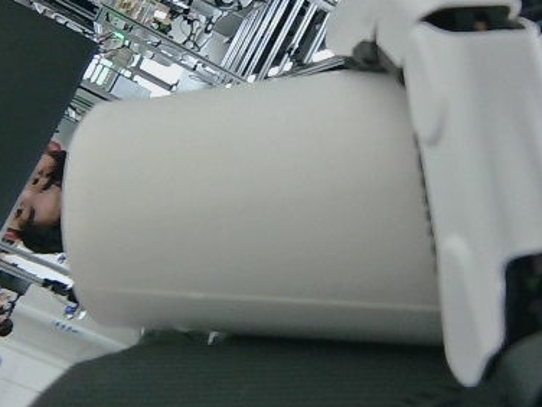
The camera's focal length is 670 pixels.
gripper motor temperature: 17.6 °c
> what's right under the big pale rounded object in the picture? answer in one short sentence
a dark, greenish-grey surface is under it.
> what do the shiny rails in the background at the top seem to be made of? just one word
metal
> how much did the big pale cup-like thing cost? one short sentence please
i can't tell what it cost from a photo.
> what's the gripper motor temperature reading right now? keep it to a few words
17.6 °c
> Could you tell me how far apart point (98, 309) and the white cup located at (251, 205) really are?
1.5in
